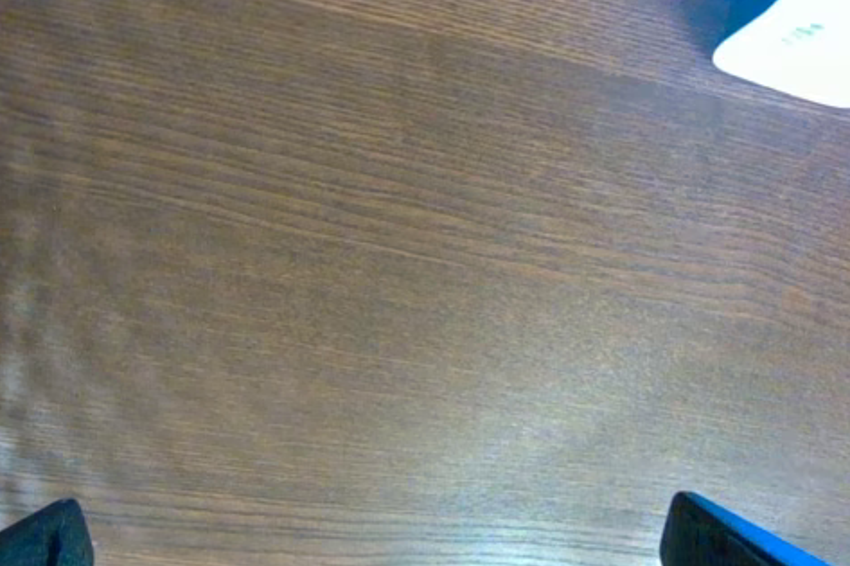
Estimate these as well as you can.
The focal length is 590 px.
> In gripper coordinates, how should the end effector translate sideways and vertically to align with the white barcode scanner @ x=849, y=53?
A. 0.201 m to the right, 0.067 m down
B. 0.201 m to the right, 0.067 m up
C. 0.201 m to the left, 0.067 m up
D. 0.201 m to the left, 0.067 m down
B. 0.201 m to the right, 0.067 m up
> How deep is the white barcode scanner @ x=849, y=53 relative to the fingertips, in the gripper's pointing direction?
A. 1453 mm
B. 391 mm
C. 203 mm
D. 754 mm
C. 203 mm
